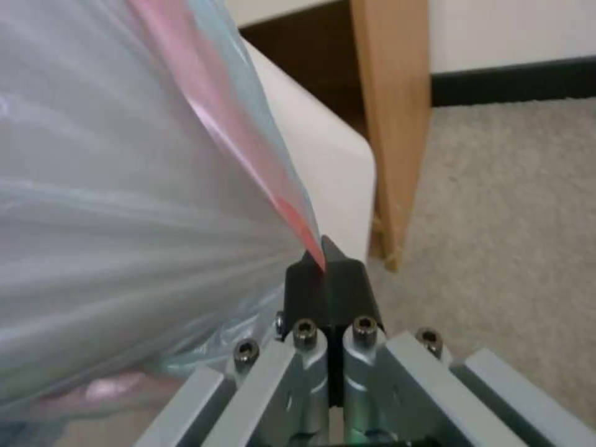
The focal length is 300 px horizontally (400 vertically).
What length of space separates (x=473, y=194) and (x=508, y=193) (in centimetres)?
4.5

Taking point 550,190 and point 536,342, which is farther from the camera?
point 550,190

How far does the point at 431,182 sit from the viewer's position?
1.640 feet

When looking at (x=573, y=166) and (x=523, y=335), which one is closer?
(x=523, y=335)

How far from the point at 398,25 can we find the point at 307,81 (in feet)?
1.079

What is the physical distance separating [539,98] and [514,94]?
0.122 feet

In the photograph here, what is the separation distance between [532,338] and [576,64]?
1.264ft

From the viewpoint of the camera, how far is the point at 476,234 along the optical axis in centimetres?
42.3

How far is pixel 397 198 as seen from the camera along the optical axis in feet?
1.326

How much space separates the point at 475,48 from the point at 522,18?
0.076 metres

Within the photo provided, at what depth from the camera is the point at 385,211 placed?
0.379 metres

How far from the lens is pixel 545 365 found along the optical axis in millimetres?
314

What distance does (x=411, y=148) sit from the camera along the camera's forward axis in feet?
1.524

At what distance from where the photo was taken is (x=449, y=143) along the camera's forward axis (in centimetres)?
53.6

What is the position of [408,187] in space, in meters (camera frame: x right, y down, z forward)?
(0.168, -0.042, 0.459)

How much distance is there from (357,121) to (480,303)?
30.4 cm

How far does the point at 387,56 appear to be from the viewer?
35.0cm

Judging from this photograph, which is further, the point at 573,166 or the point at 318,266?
the point at 573,166

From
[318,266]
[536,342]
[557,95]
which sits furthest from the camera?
[557,95]

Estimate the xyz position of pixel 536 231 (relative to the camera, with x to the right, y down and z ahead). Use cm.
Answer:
(31.6, 0.8, 39.6)

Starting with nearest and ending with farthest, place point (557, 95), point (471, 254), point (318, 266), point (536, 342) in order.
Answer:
point (318, 266) → point (536, 342) → point (471, 254) → point (557, 95)

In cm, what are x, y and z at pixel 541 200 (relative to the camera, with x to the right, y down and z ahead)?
(34.0, -2.5, 41.9)

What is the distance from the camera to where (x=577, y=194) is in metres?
0.408
